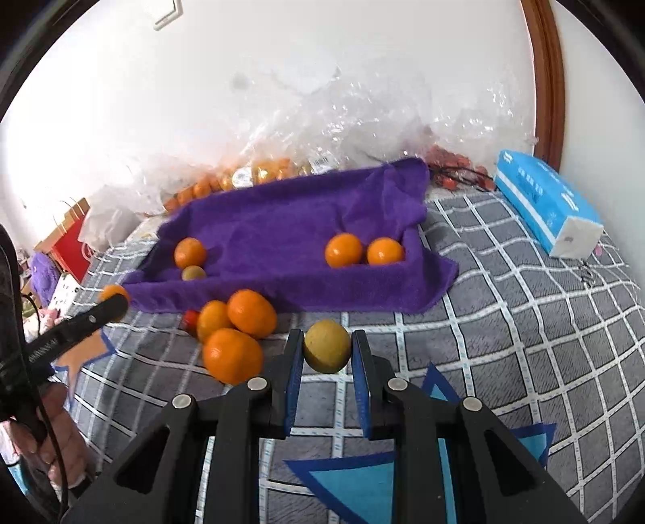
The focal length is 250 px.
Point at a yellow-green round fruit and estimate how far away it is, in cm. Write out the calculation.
Pixel: (327, 351)
Opposite edges: (304, 346), (350, 346)
Size in pixels = 350 − 304 = 46 px
True size ≈ 2.0 cm
Depth = focal length × true size ÷ size in pixels = 250 × 2.0 ÷ 46 = 10.9 cm
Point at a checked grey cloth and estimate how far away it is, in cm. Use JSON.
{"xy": [524, 322], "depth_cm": 14.5}
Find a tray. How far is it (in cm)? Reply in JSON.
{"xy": [282, 225], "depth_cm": 30.6}
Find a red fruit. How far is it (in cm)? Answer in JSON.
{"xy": [190, 319], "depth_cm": 19.8}
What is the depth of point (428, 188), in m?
0.33
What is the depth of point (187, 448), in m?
0.05
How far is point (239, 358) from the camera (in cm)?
14.8
